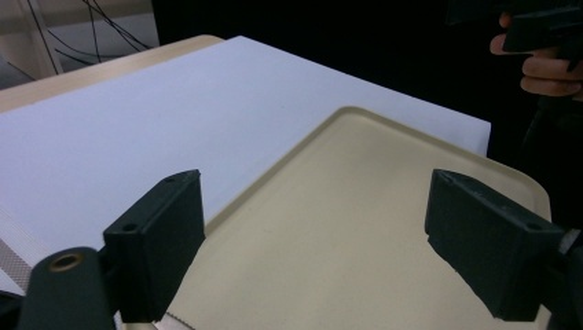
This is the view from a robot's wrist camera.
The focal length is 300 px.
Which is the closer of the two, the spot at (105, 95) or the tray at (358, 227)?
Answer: The tray at (358, 227).
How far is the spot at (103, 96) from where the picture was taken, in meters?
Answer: 0.404 metres.
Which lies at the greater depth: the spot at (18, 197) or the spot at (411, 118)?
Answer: The spot at (411, 118).
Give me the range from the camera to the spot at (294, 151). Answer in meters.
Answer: 0.355 metres.
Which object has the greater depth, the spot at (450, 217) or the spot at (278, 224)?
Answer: The spot at (278, 224).
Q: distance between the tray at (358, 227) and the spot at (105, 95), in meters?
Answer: 0.377 metres.
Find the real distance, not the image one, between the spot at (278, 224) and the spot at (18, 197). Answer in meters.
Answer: 0.234 metres.
